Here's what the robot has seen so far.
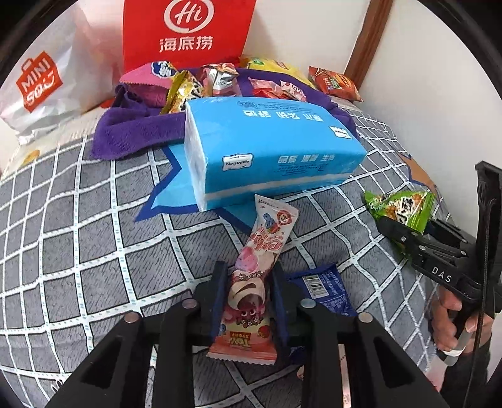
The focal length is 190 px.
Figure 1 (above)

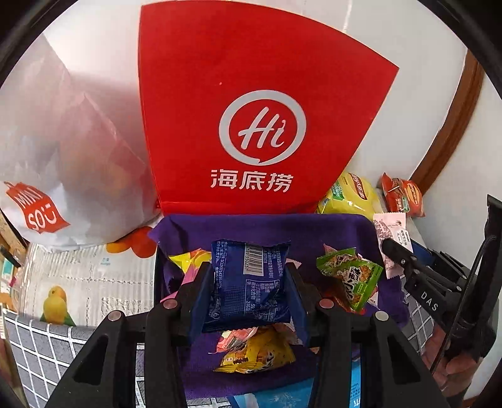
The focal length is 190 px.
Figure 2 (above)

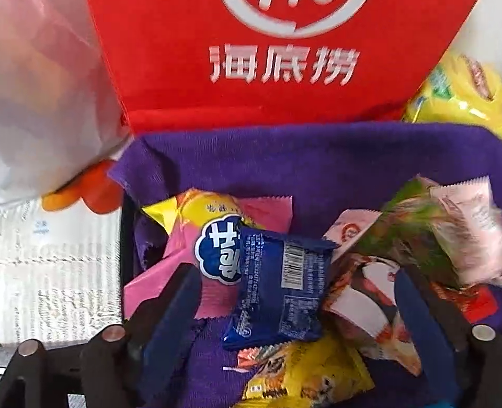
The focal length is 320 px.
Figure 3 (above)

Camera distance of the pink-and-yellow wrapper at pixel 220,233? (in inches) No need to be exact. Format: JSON {"result_in": 6}
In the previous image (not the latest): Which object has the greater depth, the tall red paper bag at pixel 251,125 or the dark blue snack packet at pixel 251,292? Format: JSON {"result": "tall red paper bag"}
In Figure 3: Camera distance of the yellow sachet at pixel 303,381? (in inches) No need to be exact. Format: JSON {"result_in": 6}
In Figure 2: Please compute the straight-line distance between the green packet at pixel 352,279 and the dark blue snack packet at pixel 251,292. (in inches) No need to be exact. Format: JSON {"result_in": 6}
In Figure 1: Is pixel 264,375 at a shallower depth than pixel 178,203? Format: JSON {"result": true}
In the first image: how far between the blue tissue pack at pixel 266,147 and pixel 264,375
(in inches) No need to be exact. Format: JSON {"result_in": 6}
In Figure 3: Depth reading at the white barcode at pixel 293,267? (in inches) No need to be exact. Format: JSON {"result_in": 6}
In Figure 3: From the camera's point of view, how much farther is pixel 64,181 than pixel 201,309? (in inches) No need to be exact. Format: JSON {"result_in": 3}
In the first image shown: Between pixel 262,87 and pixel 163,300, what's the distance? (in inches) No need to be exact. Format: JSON {"result_in": 13}
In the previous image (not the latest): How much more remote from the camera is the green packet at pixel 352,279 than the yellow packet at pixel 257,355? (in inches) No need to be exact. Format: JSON {"result_in": 2}
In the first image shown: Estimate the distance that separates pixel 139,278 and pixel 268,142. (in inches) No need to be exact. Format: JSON {"result_in": 5}
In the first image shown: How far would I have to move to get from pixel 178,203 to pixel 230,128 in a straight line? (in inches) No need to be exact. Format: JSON {"result_in": 3}
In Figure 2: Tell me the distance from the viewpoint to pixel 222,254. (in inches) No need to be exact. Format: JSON {"result_in": 5}
